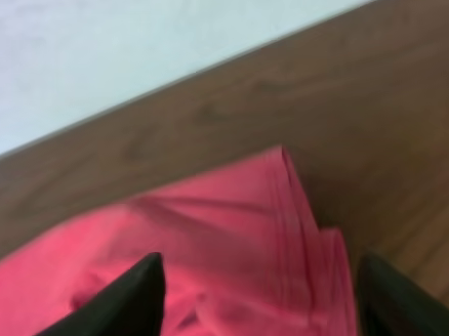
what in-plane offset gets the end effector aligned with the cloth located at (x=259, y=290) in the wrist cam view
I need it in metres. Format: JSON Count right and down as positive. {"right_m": 0.000, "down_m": 0.116}
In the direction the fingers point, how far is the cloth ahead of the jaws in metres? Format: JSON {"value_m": 0.106}
